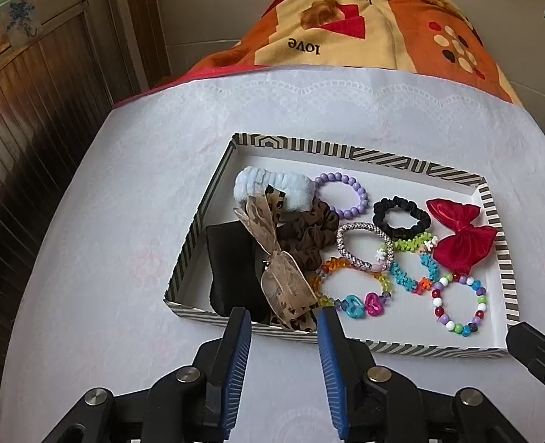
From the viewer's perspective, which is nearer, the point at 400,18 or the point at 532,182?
the point at 532,182

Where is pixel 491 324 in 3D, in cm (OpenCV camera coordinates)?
(22.5, 10.4, 24.6)

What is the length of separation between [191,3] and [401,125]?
1.954 ft

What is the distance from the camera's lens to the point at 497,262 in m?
0.272

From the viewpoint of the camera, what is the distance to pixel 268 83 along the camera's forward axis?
0.420 meters

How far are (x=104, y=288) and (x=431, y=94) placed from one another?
51.3 centimetres

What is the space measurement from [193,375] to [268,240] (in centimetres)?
20.2

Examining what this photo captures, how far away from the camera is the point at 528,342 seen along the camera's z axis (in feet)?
0.335

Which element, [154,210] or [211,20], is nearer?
[154,210]

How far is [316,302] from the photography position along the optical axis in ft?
0.808

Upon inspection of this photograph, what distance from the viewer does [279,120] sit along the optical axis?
1.310 feet

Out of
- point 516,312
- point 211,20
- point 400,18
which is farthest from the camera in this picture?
point 211,20

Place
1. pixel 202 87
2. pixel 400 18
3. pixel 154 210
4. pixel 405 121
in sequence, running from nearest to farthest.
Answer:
1. pixel 154 210
2. pixel 405 121
3. pixel 202 87
4. pixel 400 18

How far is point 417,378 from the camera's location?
22.5 cm

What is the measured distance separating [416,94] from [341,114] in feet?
0.430

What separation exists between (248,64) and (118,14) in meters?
0.390

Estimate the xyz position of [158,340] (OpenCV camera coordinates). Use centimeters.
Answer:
(-10.5, 10.7, 25.4)

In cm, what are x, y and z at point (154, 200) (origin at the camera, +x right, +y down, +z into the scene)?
(-14.4, -2.6, 35.4)

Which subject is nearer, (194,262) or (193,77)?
(194,262)

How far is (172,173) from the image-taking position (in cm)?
38.1

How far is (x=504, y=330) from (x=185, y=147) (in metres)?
0.442

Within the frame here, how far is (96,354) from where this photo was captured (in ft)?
0.795

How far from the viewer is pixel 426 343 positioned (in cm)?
24.3
